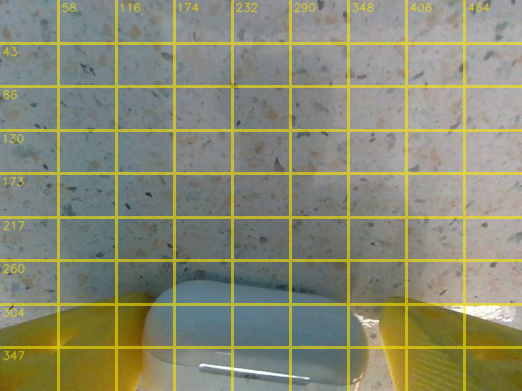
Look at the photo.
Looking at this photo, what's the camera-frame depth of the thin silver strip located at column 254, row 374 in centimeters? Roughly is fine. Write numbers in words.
Seven centimetres
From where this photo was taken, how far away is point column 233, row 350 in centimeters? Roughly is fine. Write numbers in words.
Seven centimetres
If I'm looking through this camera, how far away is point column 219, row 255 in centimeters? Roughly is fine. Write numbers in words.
Nine centimetres
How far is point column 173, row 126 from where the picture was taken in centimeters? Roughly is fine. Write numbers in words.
Eight centimetres
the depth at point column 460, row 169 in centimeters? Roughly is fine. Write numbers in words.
Eight centimetres
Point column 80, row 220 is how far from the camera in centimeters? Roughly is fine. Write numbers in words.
Nine centimetres
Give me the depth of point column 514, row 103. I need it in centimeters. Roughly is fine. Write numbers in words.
Eight centimetres
